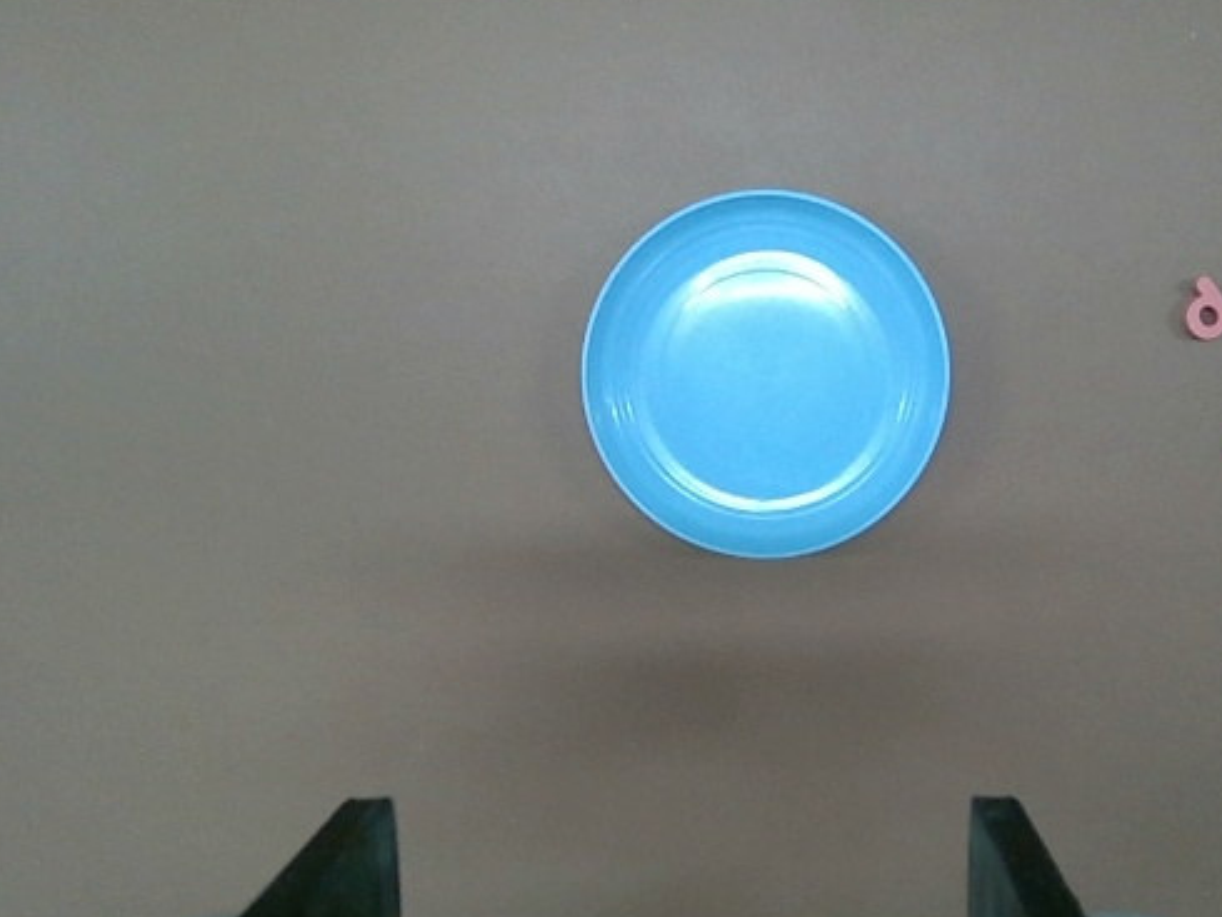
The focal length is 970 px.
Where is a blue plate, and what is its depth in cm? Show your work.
Position in the image: (765, 341)
Endpoints: (583, 373), (948, 373)
Apparent span = 948 − 583 = 365 px
Actual span ≈ 19.6 cm
Distance from the camera = focal length × actual span ÷ apparent span = 970 × 19.6 ÷ 365 = 52.1 cm
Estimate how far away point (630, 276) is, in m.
0.52
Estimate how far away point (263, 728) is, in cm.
57.0
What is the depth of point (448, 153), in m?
0.53
